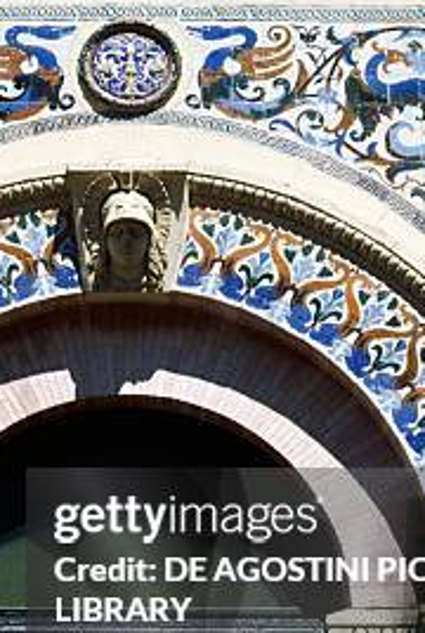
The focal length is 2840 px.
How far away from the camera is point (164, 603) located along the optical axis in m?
16.2

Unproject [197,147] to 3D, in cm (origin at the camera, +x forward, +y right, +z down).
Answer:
(1647, -9, -98)

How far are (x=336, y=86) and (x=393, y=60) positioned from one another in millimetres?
372

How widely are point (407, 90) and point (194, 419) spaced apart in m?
2.28

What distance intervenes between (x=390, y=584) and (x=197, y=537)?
1.22 meters

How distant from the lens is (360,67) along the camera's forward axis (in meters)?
16.6

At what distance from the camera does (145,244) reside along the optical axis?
52.9ft

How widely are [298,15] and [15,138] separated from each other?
183 cm

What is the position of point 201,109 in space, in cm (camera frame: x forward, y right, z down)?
(1655, -6, -120)

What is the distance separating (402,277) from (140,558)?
219 centimetres

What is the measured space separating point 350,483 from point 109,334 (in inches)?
64.3

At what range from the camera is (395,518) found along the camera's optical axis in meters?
15.9

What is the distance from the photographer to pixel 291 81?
16597 millimetres

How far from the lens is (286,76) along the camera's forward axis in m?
16.6

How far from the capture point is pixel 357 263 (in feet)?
53.3

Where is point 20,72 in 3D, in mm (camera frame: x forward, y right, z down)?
(16585, -1125, -1429)

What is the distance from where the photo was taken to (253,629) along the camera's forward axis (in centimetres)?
1620

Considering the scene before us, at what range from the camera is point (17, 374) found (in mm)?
16241
